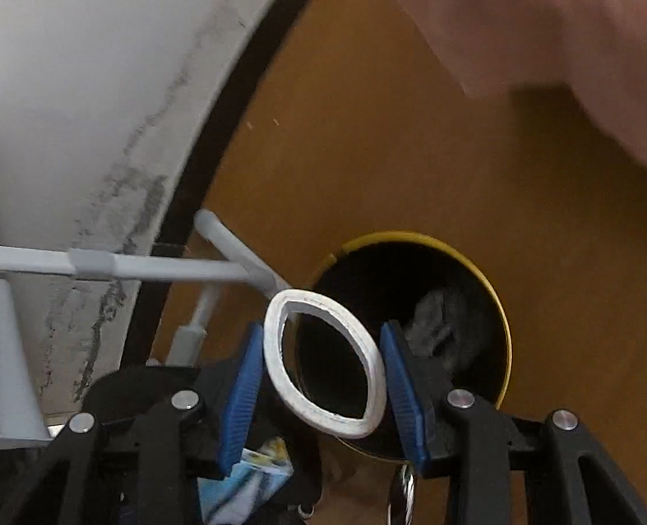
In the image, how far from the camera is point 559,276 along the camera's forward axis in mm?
435

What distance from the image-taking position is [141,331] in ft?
3.164

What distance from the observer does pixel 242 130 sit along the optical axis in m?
0.831

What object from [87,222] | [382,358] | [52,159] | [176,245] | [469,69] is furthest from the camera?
[176,245]

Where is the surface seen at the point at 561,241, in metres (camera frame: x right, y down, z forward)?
(0.345, -0.027, 0.435)

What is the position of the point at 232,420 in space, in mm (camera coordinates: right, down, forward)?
(-21, 38, 77)

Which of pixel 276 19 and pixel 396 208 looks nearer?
pixel 396 208

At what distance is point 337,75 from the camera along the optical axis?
681 mm

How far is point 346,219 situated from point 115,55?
0.584m

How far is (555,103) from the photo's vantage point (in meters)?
0.432

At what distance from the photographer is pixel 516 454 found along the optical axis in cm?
6.3

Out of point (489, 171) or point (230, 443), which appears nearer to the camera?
point (230, 443)

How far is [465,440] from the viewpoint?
0.212 ft

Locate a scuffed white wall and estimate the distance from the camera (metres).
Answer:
(91, 43), 0.484 metres

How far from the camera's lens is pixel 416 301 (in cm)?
49.1

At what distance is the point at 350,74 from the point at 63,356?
1059 mm

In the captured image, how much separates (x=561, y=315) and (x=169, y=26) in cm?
89.8

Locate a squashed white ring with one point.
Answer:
(322, 360)

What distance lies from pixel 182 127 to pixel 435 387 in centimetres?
84.3
